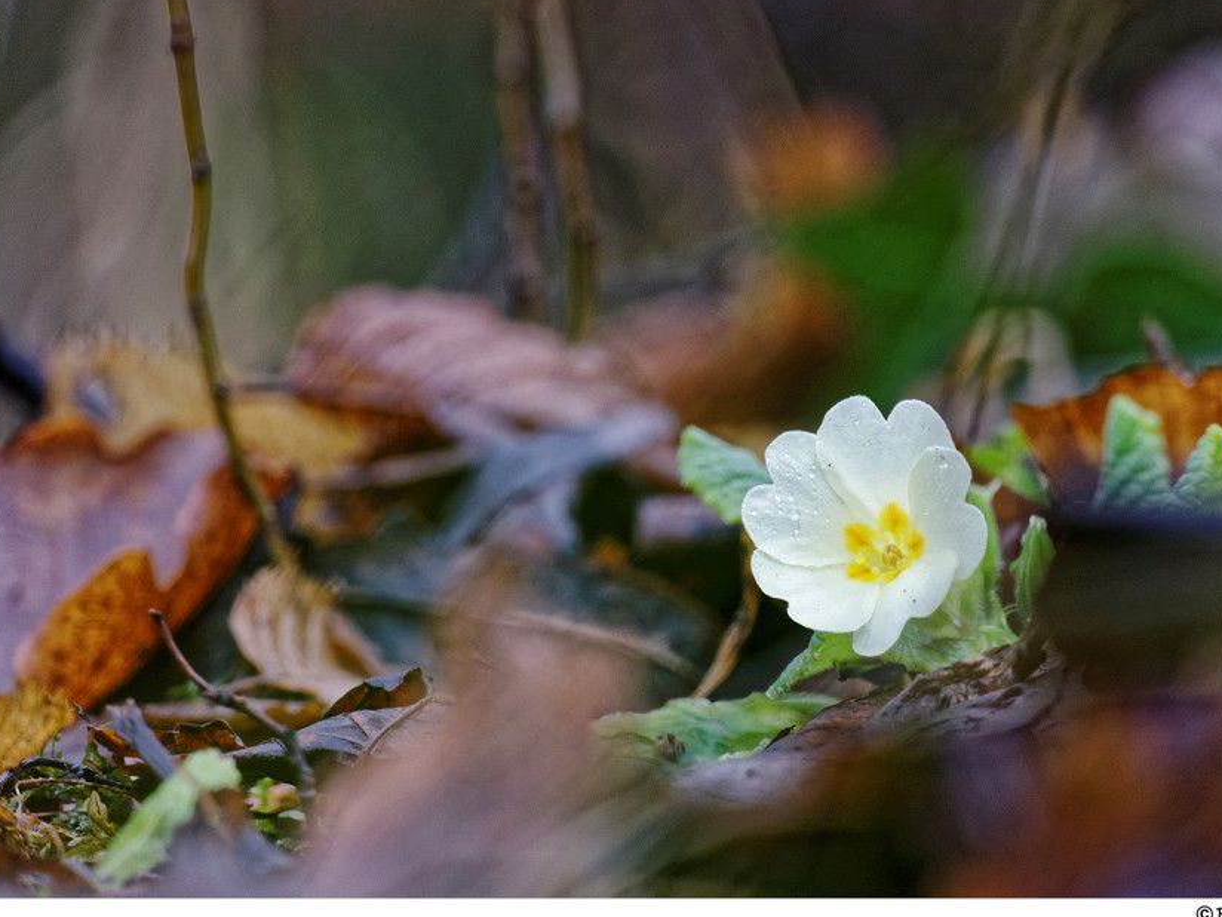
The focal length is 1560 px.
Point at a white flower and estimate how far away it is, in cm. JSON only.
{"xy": [865, 521], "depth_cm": 17.7}
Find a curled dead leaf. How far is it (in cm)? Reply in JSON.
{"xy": [450, 364], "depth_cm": 27.8}
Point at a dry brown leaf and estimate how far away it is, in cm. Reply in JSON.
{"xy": [190, 407], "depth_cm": 26.3}
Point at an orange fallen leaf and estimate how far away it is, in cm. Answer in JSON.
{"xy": [1187, 414], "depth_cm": 20.0}
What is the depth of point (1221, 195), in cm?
31.1
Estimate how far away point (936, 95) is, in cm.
34.9
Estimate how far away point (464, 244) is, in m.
0.385
